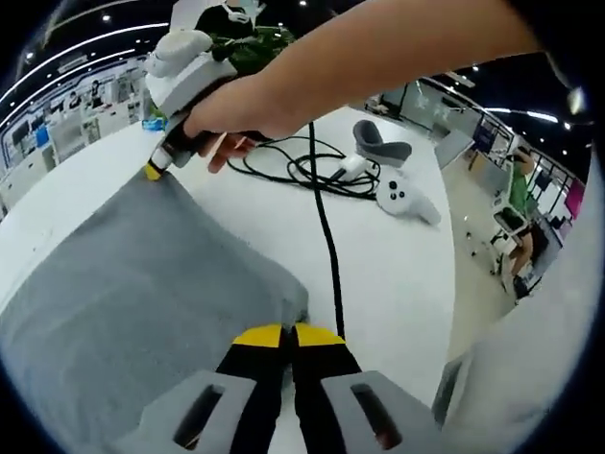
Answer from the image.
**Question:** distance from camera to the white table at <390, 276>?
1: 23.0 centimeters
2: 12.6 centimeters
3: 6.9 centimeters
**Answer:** 1

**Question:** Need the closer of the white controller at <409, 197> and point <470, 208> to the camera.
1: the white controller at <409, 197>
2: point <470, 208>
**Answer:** 1

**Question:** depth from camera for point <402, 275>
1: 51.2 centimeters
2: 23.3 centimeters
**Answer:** 2

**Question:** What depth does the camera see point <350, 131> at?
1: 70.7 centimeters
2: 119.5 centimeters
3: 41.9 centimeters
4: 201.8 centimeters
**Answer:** 1

